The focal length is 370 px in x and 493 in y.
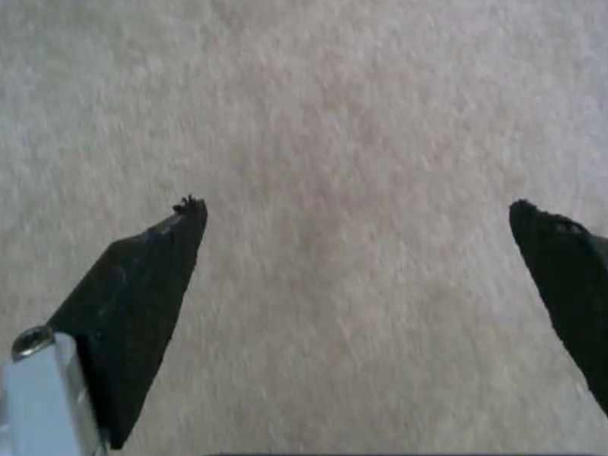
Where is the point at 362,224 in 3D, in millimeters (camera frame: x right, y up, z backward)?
(45, 2, -282)

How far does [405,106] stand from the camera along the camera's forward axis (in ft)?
1.032

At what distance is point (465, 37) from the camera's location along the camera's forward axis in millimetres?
346

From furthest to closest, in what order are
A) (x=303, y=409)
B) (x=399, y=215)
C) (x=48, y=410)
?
1. (x=399, y=215)
2. (x=303, y=409)
3. (x=48, y=410)

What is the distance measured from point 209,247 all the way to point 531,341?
248 mm

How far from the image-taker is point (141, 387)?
0.088m

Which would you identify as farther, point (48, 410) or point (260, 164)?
point (260, 164)

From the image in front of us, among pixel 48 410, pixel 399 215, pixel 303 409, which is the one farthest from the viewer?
pixel 399 215

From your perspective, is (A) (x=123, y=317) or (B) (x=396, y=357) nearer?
(A) (x=123, y=317)

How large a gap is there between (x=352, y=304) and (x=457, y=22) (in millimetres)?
237

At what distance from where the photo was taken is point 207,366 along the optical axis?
24.3 cm

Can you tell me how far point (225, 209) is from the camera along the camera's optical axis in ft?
0.882

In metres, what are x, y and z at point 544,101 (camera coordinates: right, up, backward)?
(0.233, 0.091, -0.343)

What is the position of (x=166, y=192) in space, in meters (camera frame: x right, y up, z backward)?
(-0.094, 0.019, -0.265)

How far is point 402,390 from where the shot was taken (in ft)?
0.841

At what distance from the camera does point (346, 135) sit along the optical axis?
0.980 feet

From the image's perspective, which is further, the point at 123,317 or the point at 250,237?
the point at 250,237

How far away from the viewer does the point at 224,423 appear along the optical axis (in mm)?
235

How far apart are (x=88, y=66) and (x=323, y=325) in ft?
0.724

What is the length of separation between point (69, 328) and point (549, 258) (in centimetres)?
11.6

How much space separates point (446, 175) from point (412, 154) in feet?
0.105

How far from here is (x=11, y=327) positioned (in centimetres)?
23.3

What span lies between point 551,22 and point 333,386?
0.364 m
